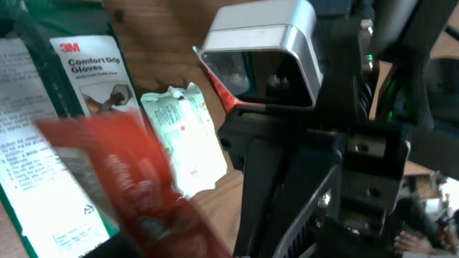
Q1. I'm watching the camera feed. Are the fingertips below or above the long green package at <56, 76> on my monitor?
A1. In the photo, the fingertips are below the long green package at <56, 76>.

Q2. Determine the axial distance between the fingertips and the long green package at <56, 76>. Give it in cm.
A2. 14.2 cm.

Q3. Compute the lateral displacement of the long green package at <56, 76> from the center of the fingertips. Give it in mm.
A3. It comes to 149 mm left.

